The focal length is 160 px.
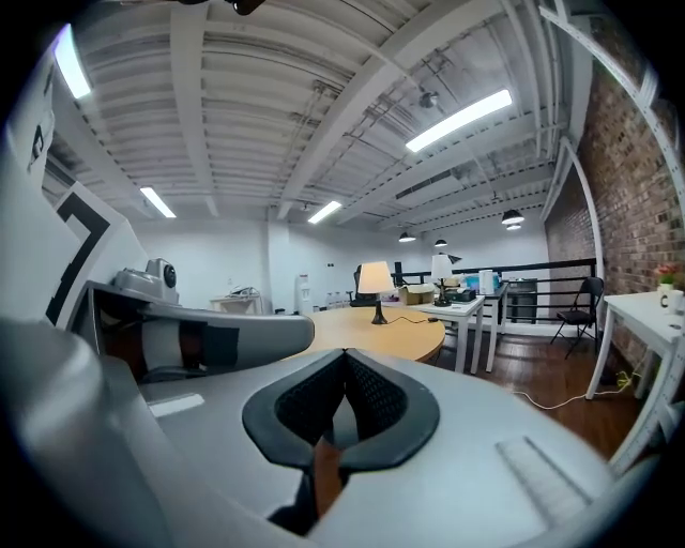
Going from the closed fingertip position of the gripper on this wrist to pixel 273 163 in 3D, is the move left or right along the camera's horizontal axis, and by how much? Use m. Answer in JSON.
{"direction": "left", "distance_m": 1.211}

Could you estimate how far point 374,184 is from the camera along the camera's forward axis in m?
3.409

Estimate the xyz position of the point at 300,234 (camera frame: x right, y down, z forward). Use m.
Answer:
(-1.276, -0.986, 4.539)

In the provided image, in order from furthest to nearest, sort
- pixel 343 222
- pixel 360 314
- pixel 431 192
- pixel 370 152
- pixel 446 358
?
pixel 343 222 > pixel 431 192 > pixel 370 152 > pixel 446 358 > pixel 360 314

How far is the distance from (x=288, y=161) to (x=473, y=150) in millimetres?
3004

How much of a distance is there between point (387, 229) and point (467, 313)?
590.8 centimetres

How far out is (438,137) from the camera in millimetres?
1263

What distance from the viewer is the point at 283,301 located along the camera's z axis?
4.107 metres

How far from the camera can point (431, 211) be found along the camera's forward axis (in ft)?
14.006

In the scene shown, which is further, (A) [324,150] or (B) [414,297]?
(A) [324,150]

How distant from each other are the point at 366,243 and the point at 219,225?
4705 mm

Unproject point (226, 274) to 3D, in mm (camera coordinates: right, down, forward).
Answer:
(-2900, 144, 3452)

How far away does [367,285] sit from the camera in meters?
0.882

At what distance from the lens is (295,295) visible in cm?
434.7

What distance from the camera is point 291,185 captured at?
107.78 inches

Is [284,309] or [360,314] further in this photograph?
[284,309]

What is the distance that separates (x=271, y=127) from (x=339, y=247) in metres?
3.954

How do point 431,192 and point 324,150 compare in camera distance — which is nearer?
point 324,150

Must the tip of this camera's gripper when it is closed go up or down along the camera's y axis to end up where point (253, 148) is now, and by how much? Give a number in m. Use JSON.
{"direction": "up", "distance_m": 1.869}

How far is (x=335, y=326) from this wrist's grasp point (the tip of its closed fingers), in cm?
88.8

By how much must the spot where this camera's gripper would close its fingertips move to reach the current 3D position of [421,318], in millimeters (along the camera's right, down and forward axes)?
(493, 260, 826)

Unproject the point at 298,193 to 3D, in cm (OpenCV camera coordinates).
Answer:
(-88.1, -145.1, 285.9)

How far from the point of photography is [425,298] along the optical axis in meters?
1.247

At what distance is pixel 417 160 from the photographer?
2.478m

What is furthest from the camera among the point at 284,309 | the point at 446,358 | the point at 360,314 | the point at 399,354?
the point at 284,309

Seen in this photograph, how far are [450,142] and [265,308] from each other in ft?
17.486

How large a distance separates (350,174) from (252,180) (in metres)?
1.991
